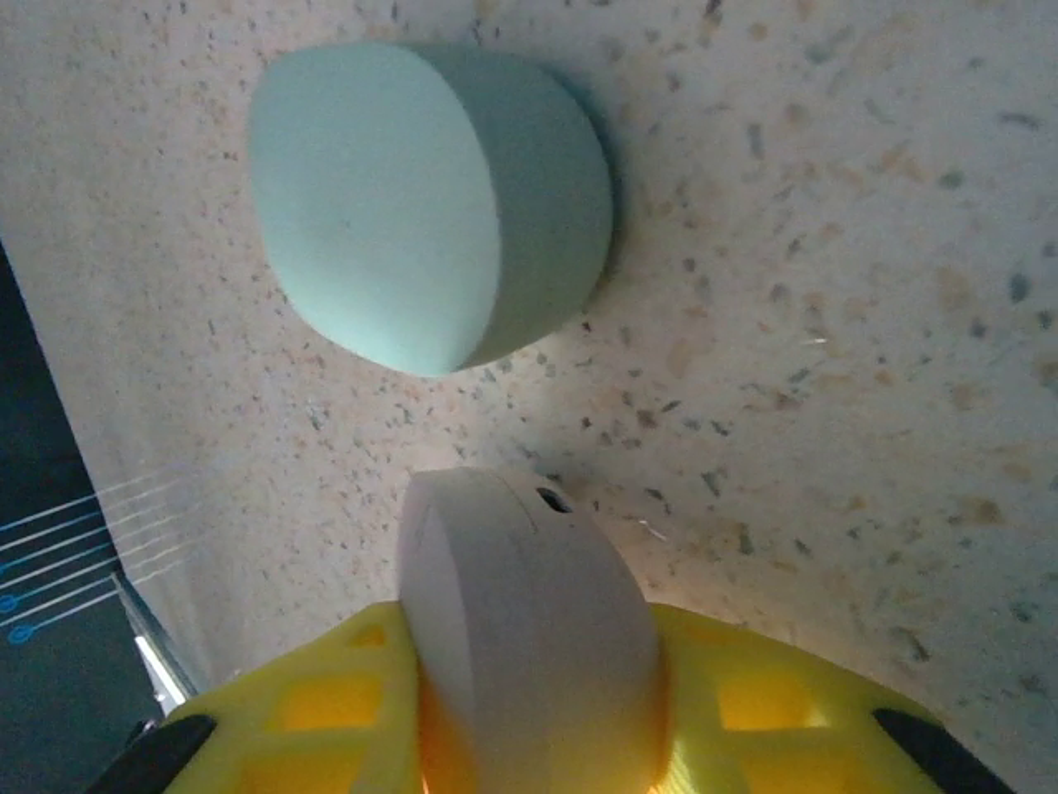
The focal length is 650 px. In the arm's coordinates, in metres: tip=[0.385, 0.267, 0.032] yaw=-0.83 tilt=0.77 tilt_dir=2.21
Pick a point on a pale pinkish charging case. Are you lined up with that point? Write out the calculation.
Pale pinkish charging case: pixel (529, 660)
Where the gripper would land if lowered straight down: (625, 579)
Error right in the image: about 0.013 m, ignoring height (the point only appears left of the landing spot because of the viewpoint)
Error up in the image: about 0.018 m, ignoring height (the point only appears below the landing spot because of the viewpoint)
Image right, in the arm's axes = (cos(yaw), sin(yaw)) = (cos(-0.83), sin(-0.83)) = (0.675, -0.738)
Image up, in the arm's axes = (-sin(yaw), cos(yaw)) = (0.738, 0.675)
Move = error right * image right + error up * image up = 0.013 * (0.675, -0.738) + 0.018 * (0.738, 0.675) = (0.022, 0.003) m
New position = tip + move = (0.385, 0.267) + (0.022, 0.003) = (0.407, 0.270) m
Length of the move = sqrt(0.022^2 + 0.003^2) = 0.022 m
Lined up (within 0.02 m)? 0.022 >= 0.02, so no
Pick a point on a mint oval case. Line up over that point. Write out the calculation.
Mint oval case: pixel (430, 199)
Where the gripper would land if lowered straight down: (625, 579)
Error right in the image: about -0.008 m
Error up in the image: about 0.061 m
Image right, in the arm's axes = (cos(yaw), sin(yaw)) = (cos(-0.83), sin(-0.83)) = (0.675, -0.738)
Image up, in the arm's axes = (-sin(yaw), cos(yaw)) = (0.738, 0.675)
Move = error right * image right + error up * image up = -0.008 * (0.675, -0.738) + 0.061 * (0.738, 0.675) = (0.040, 0.047) m
New position = tip + move = (0.385, 0.267) + (0.040, 0.047) = (0.425, 0.314) m
Length of the move = sqrt(0.040^2 + 0.047^2) = 0.062 m
Lined up already (within 0.02 m)? 0.062 >= 0.02, so no
